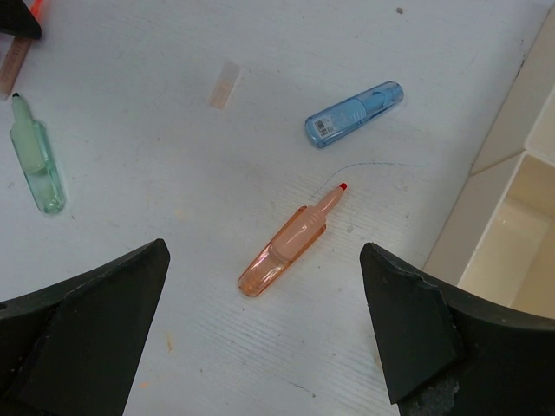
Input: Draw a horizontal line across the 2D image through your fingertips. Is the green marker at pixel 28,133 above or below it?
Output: In the 2D image, the green marker at pixel 28,133 is above the fingertips.
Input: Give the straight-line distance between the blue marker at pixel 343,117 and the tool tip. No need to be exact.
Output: Looks like 6 inches.
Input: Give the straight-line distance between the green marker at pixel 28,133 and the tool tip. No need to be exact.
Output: Looks like 11 inches.
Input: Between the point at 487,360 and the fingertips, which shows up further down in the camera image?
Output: In the camera image, the point at 487,360 appears further down.
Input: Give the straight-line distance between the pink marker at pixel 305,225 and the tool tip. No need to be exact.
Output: Looks like 5 inches.
